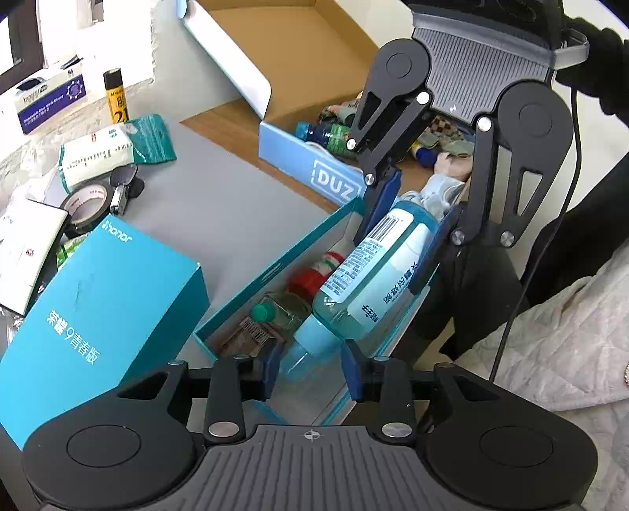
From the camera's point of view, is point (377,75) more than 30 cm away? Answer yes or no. No.
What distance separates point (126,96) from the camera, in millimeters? Point (126,96) sits about 325 mm away.
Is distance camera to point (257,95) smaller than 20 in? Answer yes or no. Yes.
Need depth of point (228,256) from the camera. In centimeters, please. Maybe 23.9 cm.
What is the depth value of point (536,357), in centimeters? Approximately 24.3 cm.
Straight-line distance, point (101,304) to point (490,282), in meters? Straight line: 0.525 m.
